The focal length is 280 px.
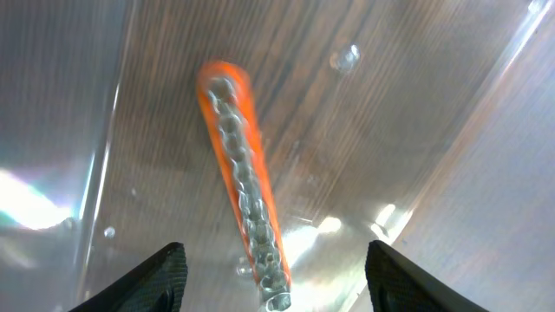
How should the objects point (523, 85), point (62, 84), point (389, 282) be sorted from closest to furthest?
point (389, 282) → point (62, 84) → point (523, 85)

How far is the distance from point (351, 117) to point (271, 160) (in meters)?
0.042

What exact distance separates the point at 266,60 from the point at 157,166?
6.6 cm

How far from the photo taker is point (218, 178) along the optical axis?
131 millimetres

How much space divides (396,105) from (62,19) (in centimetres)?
13.6

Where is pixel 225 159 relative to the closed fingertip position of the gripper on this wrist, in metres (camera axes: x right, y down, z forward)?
(-0.021, -0.033, 0.022)

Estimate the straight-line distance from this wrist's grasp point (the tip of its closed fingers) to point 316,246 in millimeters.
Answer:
73

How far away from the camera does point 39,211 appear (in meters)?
0.122

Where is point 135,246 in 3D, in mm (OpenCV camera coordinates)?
(-71, 45, 139)

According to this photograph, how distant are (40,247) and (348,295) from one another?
0.176m

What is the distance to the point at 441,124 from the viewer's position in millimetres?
142

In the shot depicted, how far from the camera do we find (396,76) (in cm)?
12.6

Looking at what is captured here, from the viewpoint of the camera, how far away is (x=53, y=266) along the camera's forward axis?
0.444 ft

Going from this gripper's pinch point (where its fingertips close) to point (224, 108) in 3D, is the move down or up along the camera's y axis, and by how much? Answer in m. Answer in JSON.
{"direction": "up", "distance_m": 0.052}

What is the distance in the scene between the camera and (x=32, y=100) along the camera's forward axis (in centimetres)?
10.3

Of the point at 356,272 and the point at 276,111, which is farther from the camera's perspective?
the point at 356,272

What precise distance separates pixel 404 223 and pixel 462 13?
11.2 centimetres

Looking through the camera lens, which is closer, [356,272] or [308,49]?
[308,49]

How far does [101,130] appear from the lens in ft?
0.368

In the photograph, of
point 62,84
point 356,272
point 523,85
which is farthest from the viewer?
point 356,272

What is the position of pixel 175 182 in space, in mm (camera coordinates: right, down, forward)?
(-47, 12, 128)

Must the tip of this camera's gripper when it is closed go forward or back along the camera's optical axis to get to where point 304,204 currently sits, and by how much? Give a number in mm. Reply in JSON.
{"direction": "forward", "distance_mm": 52}

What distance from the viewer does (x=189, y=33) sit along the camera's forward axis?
4.06 inches

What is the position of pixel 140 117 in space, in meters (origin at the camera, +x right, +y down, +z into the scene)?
(-0.056, -0.016, 0.113)

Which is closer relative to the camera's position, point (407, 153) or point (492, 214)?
point (407, 153)

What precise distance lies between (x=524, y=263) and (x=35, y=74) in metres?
0.315

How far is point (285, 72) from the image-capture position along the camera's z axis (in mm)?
116
